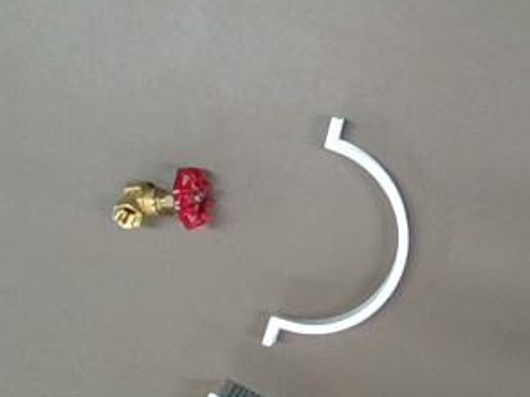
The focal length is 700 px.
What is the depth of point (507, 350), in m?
0.586
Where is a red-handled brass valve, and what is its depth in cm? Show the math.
Position in the image: (190, 197)
Edge pixels: (121, 198), (210, 198)
Span in pixels = 210 - 121 = 89 px
Actual span: about 7.3 cm
Distance = focal length * actual span / span in pixels = 700 * 7.3 / 89 = 57.4 cm
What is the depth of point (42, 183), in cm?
61.0
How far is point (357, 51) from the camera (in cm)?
57.4
